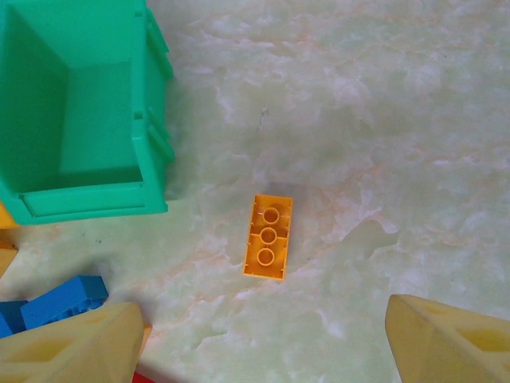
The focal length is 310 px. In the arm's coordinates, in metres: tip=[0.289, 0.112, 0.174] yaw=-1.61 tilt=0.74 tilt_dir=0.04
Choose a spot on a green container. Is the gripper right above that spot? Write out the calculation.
Green container: at (85, 69)
Spot straight below the gripper: (277, 299)
Offset right in the image ≈ -0.188 m
Offset up in the image ≈ 0.225 m
Image right, in the arm's axes = (cos(yaw), sin(yaw)) = (cos(-1.61), sin(-1.61)) = (-0.039, -0.999)
Image up, in the arm's axes = (-sin(yaw), cos(yaw)) = (0.999, -0.039)
Move = offset right * image right + offset up * image up = -0.188 * (-0.039, -0.999) + 0.225 * (0.999, -0.039) = (0.232, 0.179) m
Goal = tip + move = (0.289, 0.112) + (0.232, 0.179) = (0.521, 0.291) m
Distance to move = sqrt(0.232^2 + 0.179^2) = 0.293 m
Lined up (within 0.02 m)? 0.293 >= 0.02, so no
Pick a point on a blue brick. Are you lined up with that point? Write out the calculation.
Blue brick: at (84, 293)
Spot straight below the gripper: (277, 299)
Offset right in the image ≈ -0.141 m
Offset up in the image ≈ 0.006 m
Image right, in the arm's axes = (cos(yaw), sin(yaw)) = (cos(-1.61), sin(-1.61)) = (-0.039, -0.999)
Image up, in the arm's axes = (-sin(yaw), cos(yaw)) = (0.999, -0.039)
Move = offset right * image right + offset up * image up = -0.141 * (-0.039, -0.999) + 0.006 * (0.999, -0.039) = (0.011, 0.141) m
Goal = tip + move = (0.289, 0.112) + (0.011, 0.141) = (0.300, 0.253) m
Distance to move = sqrt(0.011^2 + 0.141^2) = 0.141 m
Lined up (within 0.02 m)? 0.141 >= 0.02, so no
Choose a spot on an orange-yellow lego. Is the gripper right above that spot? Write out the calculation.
Orange-yellow lego: at (269, 225)
Spot straight below the gripper: (277, 299)
Offset right in the image ≈ -0.003 m
Offset up in the image ≈ 0.056 m
Image right, in the arm's axes = (cos(yaw), sin(yaw)) = (cos(-1.61), sin(-1.61)) = (-0.039, -0.999)
Image up, in the arm's axes = (-sin(yaw), cos(yaw)) = (0.999, -0.039)
Move = offset right * image right + offset up * image up = -0.003 * (-0.039, -0.999) + 0.056 * (0.999, -0.039) = (0.056, 0.001) m
Goal = tip + move = (0.289, 0.112) + (0.056, 0.001) = (0.345, 0.113) m
Distance to move = sqrt(0.056^2 + 0.001^2) = 0.056 m
Lined up (within 0.02 m)? 0.056 >= 0.02, so no
